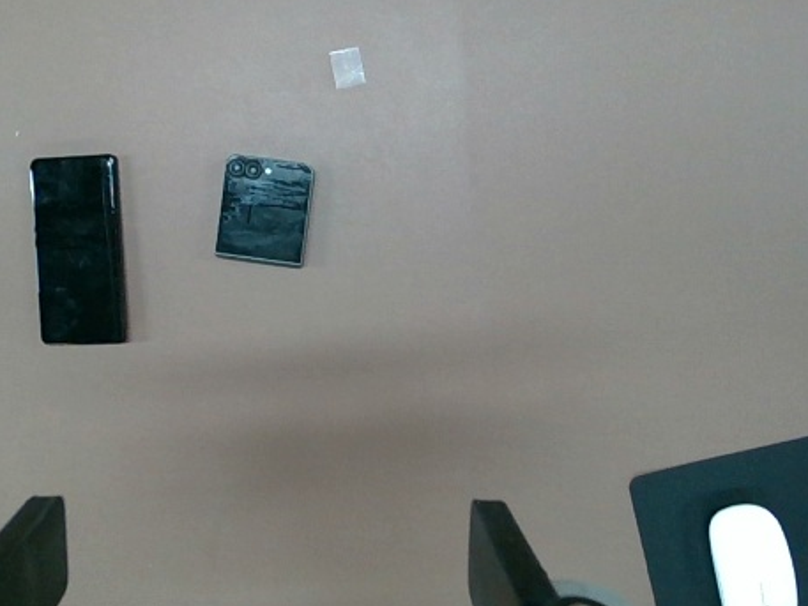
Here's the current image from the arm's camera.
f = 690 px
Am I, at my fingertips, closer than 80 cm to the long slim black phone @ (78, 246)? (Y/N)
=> Y
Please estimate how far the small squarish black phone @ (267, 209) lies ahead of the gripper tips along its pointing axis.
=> approximately 39.5 cm
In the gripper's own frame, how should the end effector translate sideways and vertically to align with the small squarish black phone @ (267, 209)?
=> 2.7 cm to the left, 6.6 cm up
